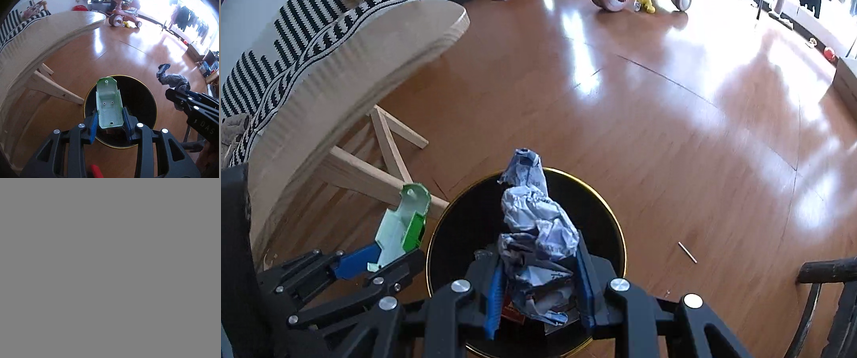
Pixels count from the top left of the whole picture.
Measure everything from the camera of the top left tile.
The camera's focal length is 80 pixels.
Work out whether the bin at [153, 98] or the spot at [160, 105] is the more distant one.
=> spot at [160, 105]
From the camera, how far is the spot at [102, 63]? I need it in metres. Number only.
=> 0.674
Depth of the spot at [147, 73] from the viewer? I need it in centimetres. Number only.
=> 68.2
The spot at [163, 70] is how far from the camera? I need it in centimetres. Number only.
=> 12.5
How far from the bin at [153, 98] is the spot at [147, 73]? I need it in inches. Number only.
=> 18.7
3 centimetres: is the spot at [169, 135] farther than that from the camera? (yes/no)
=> Yes.
